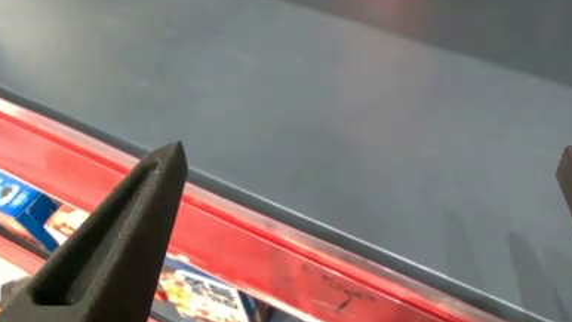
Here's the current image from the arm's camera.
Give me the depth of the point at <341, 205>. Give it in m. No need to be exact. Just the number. 0.20
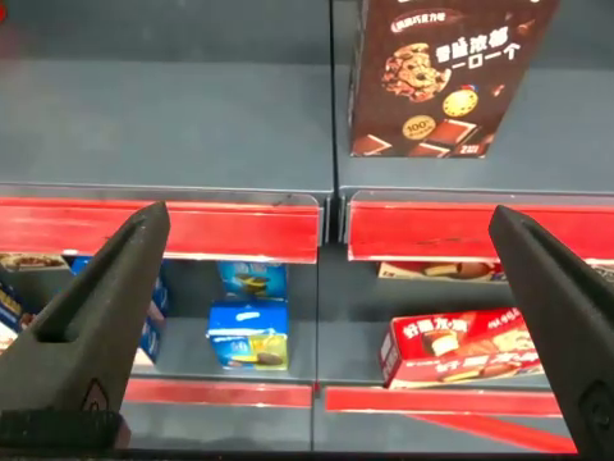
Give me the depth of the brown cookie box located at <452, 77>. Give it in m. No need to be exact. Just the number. 0.22
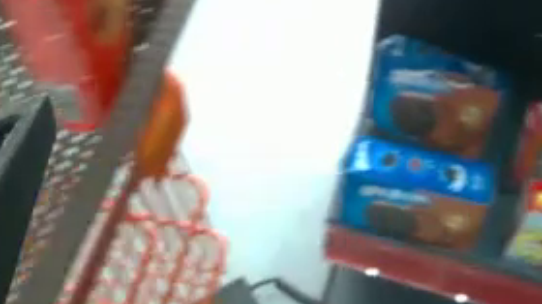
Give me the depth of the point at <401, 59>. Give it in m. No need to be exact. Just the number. 0.57
